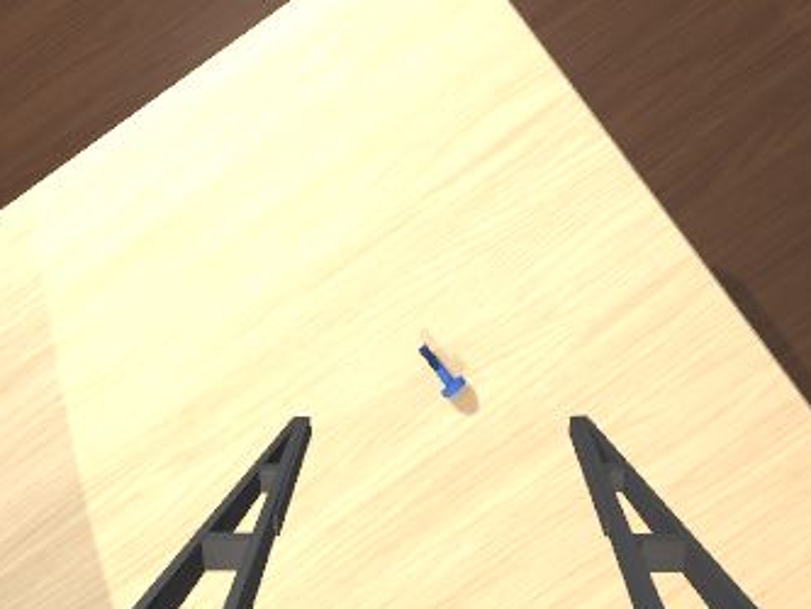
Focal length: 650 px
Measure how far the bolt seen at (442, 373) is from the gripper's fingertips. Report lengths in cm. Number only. 19.4
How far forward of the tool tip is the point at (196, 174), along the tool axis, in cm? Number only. 22.4
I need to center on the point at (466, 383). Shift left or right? right
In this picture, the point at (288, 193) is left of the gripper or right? left
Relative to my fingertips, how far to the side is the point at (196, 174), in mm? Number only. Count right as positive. -137
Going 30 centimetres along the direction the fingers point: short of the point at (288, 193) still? no
